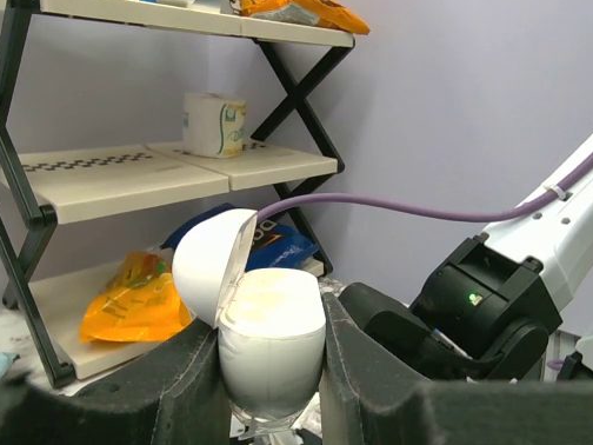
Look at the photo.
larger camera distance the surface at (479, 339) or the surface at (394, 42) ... surface at (394, 42)
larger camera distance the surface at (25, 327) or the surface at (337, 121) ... surface at (337, 121)
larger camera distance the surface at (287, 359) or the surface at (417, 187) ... surface at (417, 187)
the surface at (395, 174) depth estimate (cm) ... 83.7
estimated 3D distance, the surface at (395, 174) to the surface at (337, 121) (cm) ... 15.0
